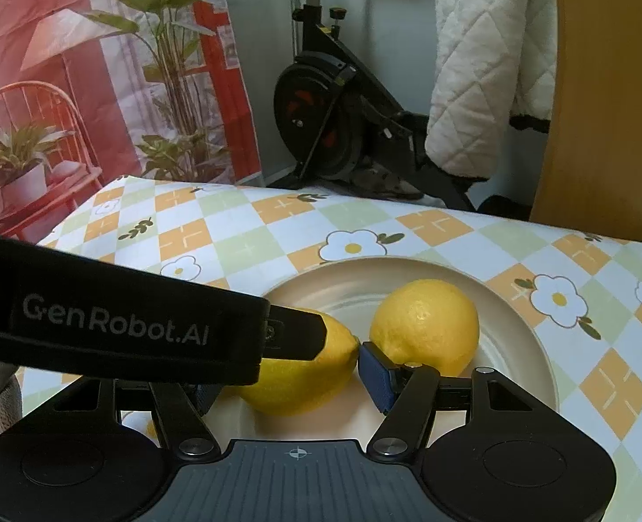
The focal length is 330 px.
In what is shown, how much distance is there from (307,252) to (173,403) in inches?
8.71

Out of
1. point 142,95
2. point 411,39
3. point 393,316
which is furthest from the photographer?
point 411,39

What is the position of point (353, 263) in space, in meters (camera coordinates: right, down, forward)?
(0.022, 0.002, 0.226)

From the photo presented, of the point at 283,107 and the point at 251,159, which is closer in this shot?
the point at 251,159

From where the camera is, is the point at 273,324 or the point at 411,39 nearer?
the point at 273,324

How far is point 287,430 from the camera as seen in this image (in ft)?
0.530

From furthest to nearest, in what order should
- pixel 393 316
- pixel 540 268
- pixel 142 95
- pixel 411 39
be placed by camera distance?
1. pixel 411 39
2. pixel 142 95
3. pixel 540 268
4. pixel 393 316

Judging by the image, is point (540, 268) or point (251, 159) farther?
point (251, 159)

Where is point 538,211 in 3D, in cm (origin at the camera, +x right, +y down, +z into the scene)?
(33.9, -7.9, 42.7)

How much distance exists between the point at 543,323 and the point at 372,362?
0.526ft

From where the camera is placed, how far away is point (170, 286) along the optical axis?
0.059 metres

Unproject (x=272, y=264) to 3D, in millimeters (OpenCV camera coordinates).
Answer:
(-41, 3, 276)

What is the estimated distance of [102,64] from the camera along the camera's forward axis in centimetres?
59.7

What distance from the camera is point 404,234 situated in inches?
11.42

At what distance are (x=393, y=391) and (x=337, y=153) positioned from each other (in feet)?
3.724

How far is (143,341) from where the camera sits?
5.4 cm

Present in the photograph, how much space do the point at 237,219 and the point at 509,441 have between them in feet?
1.060

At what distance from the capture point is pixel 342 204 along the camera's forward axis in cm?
34.0

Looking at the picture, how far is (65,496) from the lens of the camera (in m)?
0.030

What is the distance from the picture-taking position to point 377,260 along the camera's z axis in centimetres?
22.5

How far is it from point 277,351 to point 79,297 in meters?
0.077

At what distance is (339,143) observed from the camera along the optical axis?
1.110m

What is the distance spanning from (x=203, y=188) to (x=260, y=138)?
103.0 centimetres
